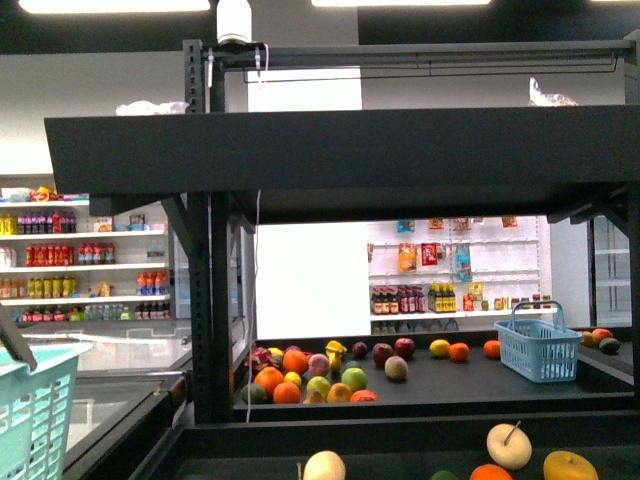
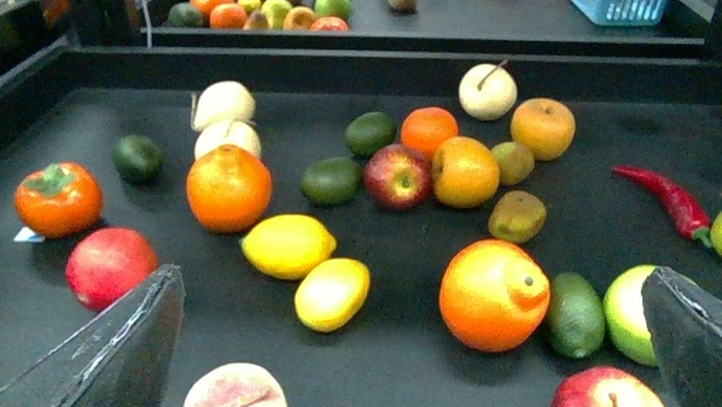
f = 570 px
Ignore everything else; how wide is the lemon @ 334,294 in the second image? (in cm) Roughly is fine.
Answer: 8
